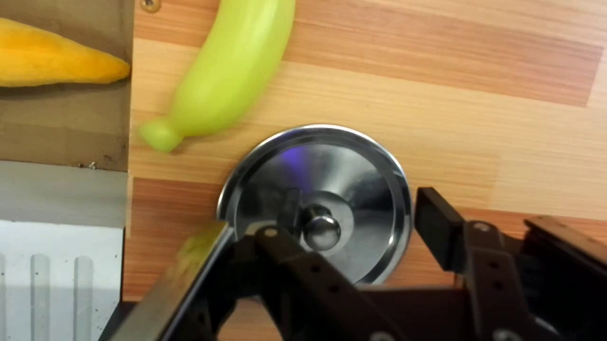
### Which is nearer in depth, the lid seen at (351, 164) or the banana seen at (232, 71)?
the banana

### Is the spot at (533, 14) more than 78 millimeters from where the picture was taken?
yes

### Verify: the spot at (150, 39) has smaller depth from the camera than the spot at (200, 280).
no

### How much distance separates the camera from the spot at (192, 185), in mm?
about 174 millimeters

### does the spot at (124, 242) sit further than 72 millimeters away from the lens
yes

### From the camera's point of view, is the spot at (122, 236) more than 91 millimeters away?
yes

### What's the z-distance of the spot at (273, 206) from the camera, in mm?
about 174 millimeters

